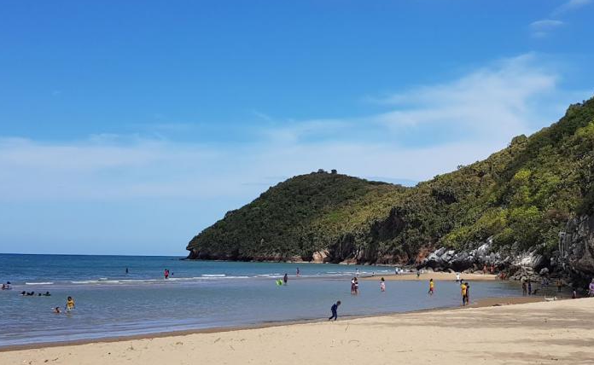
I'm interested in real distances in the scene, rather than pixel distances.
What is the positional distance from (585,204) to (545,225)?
54.7 ft

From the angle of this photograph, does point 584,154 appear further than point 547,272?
Yes

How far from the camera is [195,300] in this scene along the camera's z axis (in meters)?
40.2

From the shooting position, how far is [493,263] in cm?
6714

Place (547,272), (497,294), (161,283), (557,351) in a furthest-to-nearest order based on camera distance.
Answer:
(161,283) > (547,272) > (497,294) > (557,351)

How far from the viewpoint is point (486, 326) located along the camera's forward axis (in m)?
17.1

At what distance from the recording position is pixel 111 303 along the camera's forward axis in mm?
38756

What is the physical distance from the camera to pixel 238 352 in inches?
567

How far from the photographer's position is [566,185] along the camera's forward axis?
205 ft

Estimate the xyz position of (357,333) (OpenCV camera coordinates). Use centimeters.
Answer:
(160, 400, 1673)

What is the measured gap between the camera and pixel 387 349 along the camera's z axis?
13301mm

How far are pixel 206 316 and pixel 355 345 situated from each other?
16231 millimetres

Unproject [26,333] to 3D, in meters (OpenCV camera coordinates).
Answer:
(-9.45, 5.39, 23.86)

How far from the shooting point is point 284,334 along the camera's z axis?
17723 mm

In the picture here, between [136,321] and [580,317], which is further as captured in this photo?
[136,321]

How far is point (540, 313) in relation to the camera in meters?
20.5

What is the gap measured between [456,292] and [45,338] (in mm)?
29063

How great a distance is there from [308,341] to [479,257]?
195 ft

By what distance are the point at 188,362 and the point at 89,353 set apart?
12.6 ft

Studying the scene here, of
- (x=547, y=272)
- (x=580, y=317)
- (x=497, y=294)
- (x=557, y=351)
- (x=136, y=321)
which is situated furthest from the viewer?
(x=547, y=272)

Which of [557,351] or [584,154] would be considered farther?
[584,154]

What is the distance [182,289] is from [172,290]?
1.42 meters

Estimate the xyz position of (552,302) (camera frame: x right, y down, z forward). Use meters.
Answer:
(10.95, 5.14, 26.33)
